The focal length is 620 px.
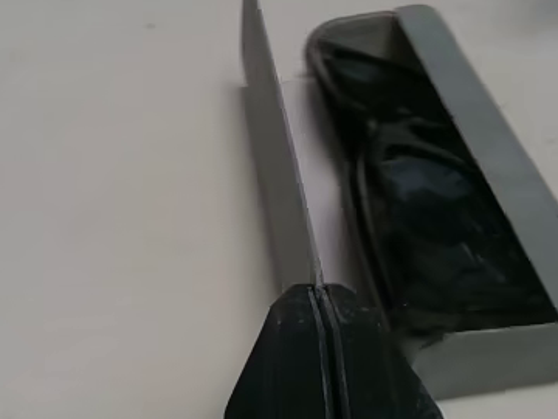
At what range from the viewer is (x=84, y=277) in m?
0.20

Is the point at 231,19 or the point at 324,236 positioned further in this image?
the point at 231,19

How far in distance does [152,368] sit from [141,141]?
0.10 meters

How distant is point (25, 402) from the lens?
0.17 metres

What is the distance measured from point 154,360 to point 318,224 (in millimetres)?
70

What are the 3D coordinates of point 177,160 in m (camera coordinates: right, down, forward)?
(-0.039, -0.019, 0.234)

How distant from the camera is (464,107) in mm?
196

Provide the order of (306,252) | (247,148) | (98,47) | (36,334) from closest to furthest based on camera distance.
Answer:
(306,252) < (36,334) < (247,148) < (98,47)

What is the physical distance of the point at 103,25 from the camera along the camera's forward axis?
1.017 feet

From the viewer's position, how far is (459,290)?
14.7 centimetres

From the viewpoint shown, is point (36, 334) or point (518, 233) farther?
point (36, 334)

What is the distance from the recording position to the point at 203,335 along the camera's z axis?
180 mm

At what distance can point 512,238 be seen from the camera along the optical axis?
15.8cm

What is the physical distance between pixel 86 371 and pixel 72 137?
11.2 centimetres

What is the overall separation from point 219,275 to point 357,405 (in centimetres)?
11.6

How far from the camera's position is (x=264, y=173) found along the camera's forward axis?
21.3 cm

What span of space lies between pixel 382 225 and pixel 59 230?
0.12 meters

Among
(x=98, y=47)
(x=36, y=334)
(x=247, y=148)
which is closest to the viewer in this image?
(x=36, y=334)

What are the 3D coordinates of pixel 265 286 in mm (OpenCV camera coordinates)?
(-4, 24, 190)

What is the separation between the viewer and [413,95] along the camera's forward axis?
203 mm

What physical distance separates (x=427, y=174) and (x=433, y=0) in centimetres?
15.0

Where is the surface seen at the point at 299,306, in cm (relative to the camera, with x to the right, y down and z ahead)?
(0.4, 1.7, 10.5)
